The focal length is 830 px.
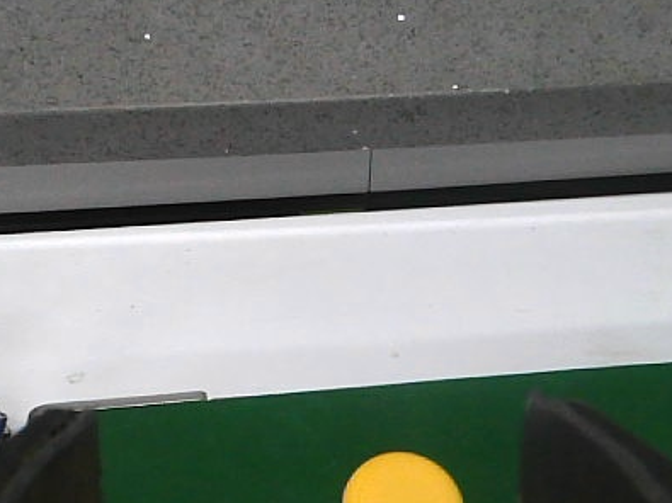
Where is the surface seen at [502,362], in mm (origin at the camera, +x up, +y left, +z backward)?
(-63, -93, -471)

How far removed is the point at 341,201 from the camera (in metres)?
0.559

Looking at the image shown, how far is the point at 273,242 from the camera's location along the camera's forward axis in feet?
1.752

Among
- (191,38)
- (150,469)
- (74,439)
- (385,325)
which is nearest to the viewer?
(74,439)

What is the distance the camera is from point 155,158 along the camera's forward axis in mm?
508

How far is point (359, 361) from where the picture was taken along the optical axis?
47.0 cm

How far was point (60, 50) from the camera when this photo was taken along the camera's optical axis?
510 millimetres

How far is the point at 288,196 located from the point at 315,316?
10.0 centimetres

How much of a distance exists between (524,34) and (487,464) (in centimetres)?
28.6

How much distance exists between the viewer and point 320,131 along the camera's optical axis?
49.6 centimetres

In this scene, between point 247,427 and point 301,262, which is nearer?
point 247,427

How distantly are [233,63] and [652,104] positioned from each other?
248mm

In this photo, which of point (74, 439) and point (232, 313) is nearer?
point (74, 439)

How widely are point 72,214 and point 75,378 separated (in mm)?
132

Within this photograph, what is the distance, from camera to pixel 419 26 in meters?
0.531

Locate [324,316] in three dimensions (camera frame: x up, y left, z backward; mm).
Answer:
(-39, 7, -492)

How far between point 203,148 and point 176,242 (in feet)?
0.227

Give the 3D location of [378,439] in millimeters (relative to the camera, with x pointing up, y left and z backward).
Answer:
(-81, -18, -359)

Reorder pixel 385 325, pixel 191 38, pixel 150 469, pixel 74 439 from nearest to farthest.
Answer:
1. pixel 74 439
2. pixel 150 469
3. pixel 385 325
4. pixel 191 38

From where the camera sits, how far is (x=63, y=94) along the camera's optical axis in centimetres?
48.1

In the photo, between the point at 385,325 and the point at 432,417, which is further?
the point at 385,325

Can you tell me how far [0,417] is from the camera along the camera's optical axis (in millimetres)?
420

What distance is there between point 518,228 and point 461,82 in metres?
0.108
